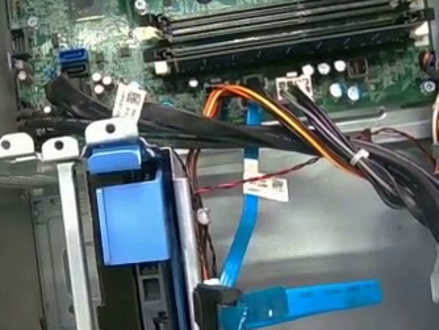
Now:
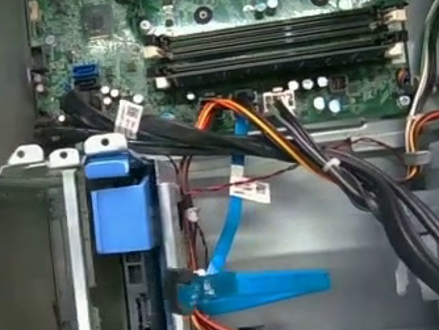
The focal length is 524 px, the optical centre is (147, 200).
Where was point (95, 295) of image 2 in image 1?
[103, 314]
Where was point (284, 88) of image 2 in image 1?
[299, 73]
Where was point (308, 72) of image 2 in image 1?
[323, 56]
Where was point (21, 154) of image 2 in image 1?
[6, 145]
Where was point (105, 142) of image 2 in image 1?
[111, 129]
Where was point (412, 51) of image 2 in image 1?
[436, 32]
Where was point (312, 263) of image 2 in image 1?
[327, 267]
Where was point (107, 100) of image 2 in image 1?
[98, 89]
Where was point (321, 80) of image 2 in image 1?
[338, 65]
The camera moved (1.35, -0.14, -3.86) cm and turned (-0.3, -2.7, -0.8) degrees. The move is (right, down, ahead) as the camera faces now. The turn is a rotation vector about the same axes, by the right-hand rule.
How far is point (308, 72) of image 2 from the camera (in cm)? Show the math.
Same point in image 1: (323, 56)
Lens distortion: small
Corrected for the turn = (323, 56) rotated by (0.3, 2.7, 0.8) degrees = (353, 53)
Disparity in x = 353 - 308 = 45 px
Pixels from centre = 353 - 147 = 206 px
Depth = (focal length × move right - pixels from centre × move ahead) / disparity = (524 × 1.35 - 206 × (-3.86)) / 45 = (707.4 - (-795.16)) / 45 = 1502.56 / 45 = 33.4 cm
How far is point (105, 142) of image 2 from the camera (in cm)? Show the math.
Same point in image 1: (111, 129)
Lens distortion: small
Corrected for the turn = (111, 129) rotated by (0.3, 2.7, 0.8) degrees = (137, 126)
Disparity in x = 137 - 105 = 32 px
Pixels from centre = 137 - 147 = -10 px
Depth = (focal length × move right - pixels from centre × move ahead) / disparity = (524 × 1.35 - (-10) × (-3.86)) / 32 = (707.4 - 38.6) / 32 = 668.8 / 32 = 20.9 cm
